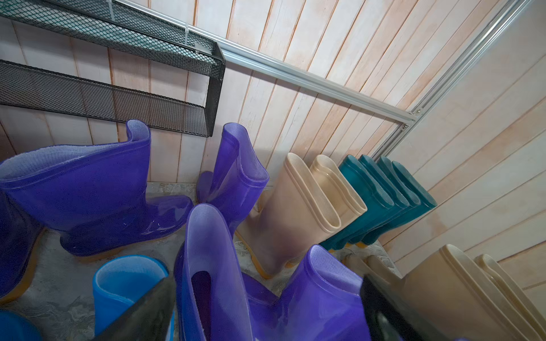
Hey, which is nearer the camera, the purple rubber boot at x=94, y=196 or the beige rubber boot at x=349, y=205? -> The purple rubber boot
